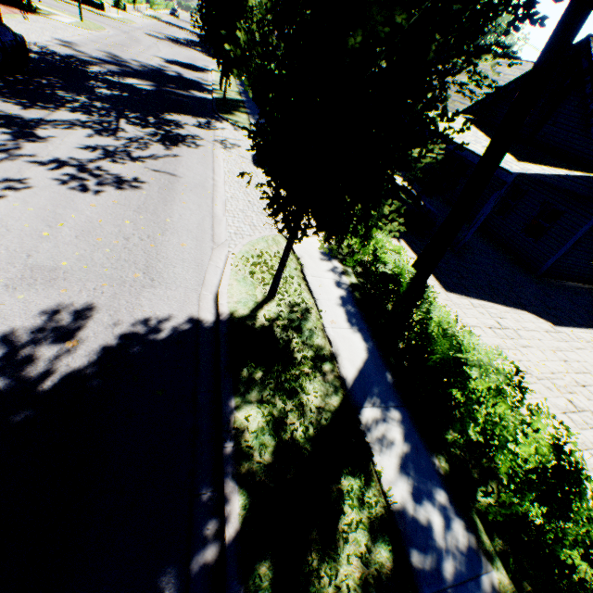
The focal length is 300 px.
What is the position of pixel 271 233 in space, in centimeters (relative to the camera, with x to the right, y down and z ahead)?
(-72, -179, 836)

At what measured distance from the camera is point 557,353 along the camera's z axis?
847 centimetres

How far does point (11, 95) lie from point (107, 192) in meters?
6.94

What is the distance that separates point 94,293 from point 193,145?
903 centimetres

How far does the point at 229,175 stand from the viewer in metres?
10.6

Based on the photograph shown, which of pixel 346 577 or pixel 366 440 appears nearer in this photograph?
pixel 346 577

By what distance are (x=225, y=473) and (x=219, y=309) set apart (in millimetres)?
2831

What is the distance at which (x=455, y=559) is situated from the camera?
371cm

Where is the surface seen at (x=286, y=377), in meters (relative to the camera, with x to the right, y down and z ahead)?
(-0.16, 1.33, 4.86)

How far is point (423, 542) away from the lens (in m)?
3.74

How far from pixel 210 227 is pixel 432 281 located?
6903 mm

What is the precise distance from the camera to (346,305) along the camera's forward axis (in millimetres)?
6949

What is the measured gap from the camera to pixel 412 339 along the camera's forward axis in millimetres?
5781

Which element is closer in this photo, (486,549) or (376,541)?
(376,541)

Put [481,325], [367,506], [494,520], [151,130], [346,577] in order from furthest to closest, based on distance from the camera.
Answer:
[151,130], [481,325], [494,520], [367,506], [346,577]

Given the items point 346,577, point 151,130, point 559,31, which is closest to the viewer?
point 346,577

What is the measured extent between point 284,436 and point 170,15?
326 feet

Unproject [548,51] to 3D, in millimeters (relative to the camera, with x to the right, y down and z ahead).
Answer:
(4354, -4226, 5113)

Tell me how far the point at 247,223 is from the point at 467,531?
7.81 metres

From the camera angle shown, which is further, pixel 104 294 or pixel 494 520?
pixel 104 294

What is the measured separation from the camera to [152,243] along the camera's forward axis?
259 inches

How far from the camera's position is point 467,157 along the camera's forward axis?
11.5 meters

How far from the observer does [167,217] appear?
7512 millimetres
